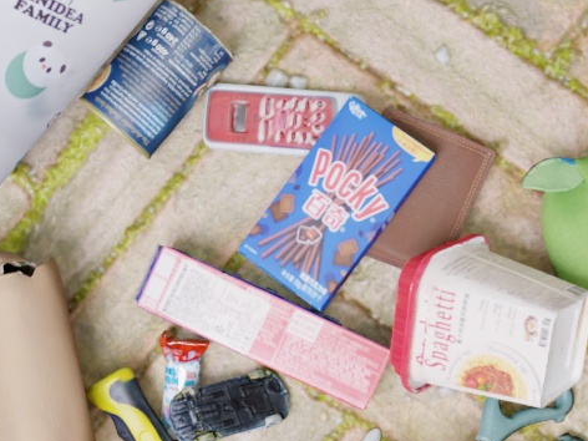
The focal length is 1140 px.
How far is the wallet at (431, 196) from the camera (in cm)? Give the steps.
Edge pixels: (441, 127), (387, 263)
Physical span ≈ 12.1 cm
Span in pixels = sqrt((441 - 387)^2 + (263 - 127)^2) = 146 px
Depth = focal length * physical span / span in pixels = 1140 * 12.1 / 146 = 94.5 cm
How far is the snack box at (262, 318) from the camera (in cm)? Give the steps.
Edge pixels: (147, 273), (379, 380)
Physical span ≈ 21.0 cm
Span in pixels = sqrt((379 - 147)^2 + (380 - 273)^2) = 255 px
Depth = focal length * physical span / span in pixels = 1140 * 21.0 / 255 = 93.9 cm
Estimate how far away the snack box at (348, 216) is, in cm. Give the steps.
Edge pixels: (393, 124), (278, 282)
Physical span ≈ 15.9 cm
Span in pixels = sqrt((393 - 278)^2 + (282 - 124)^2) = 195 px
Depth = focal length * physical span / span in pixels = 1140 * 15.9 / 195 = 93.0 cm
